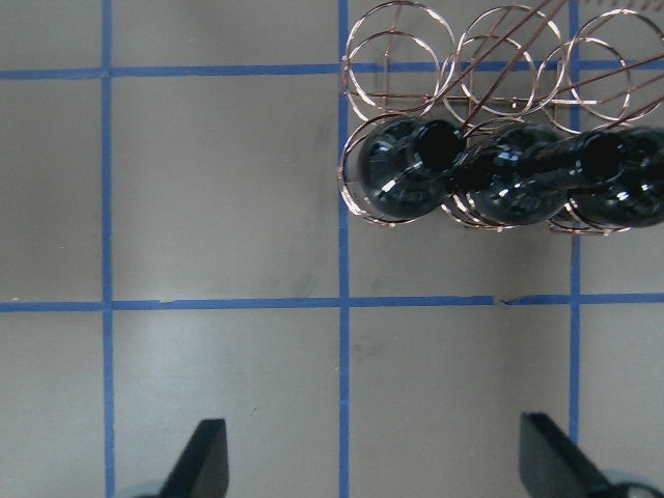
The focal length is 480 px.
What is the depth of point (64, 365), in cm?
49.5
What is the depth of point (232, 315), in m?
0.494
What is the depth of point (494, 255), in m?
0.491
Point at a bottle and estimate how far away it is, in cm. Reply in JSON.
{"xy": [409, 187], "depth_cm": 31.0}
